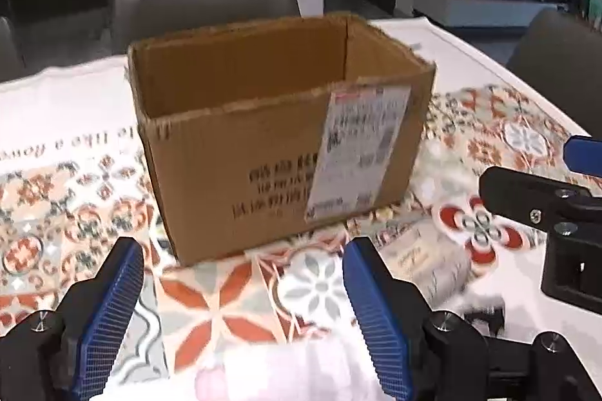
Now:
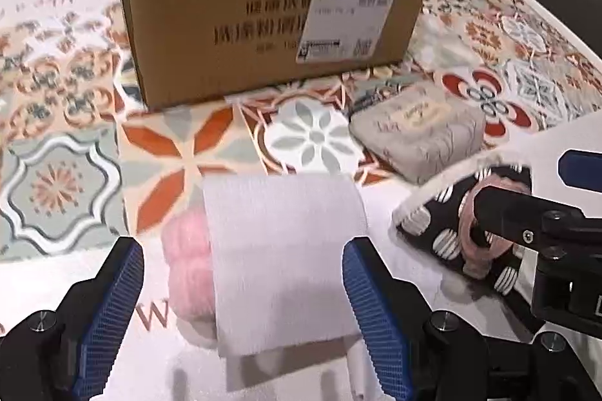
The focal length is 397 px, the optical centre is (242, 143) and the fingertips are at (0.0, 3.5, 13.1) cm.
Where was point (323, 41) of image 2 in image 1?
[328, 201]
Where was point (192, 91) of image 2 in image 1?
[216, 251]
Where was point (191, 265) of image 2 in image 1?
out of view
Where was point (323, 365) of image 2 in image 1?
out of view
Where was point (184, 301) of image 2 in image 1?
out of view
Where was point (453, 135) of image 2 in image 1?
[437, 282]
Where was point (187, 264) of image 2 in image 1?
out of view
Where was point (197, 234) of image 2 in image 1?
[221, 386]
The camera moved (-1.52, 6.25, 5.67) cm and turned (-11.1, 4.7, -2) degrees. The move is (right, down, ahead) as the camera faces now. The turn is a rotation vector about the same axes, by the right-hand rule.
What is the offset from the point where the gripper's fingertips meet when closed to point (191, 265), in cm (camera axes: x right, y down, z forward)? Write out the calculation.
In image 1: out of view, so can't triangulate
Depth by eye ≈ 16.6 cm
Right of the camera ≈ -2.2 cm
Down from the camera ≈ 5.3 cm
From the fingertips = (right, down, depth) - fingertips = (-2.2, 5.3, 16.6) - (0.0, 3.5, 13.1) = (-2.2, 1.8, 3.5) cm
If I closed now, would that point be between the fingertips? no
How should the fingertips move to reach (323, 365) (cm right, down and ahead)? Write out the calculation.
In image 1: out of view, so can't triangulate
Depth by eye ≈ 17.2 cm
Right of the camera ≈ 4.0 cm
Down from the camera ≈ 11.0 cm
From the fingertips = (right, down, depth) - fingertips = (4.0, 11.0, 17.2) - (0.0, 3.5, 13.1) = (4.0, 7.5, 4.1) cm
If I closed now, would that point be between the fingertips? no
